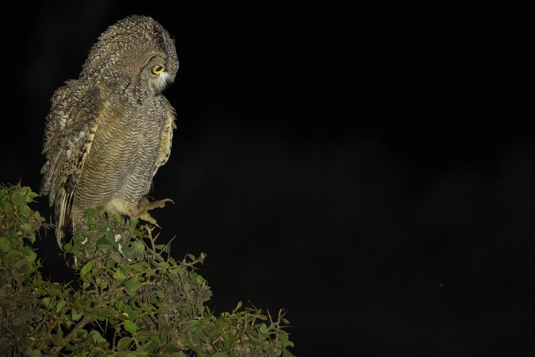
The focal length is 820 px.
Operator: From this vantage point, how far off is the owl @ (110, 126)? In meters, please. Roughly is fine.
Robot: 1.5
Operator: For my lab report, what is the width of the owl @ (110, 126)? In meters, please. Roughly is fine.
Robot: 0.2
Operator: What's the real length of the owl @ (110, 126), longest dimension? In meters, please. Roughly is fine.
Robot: 0.5
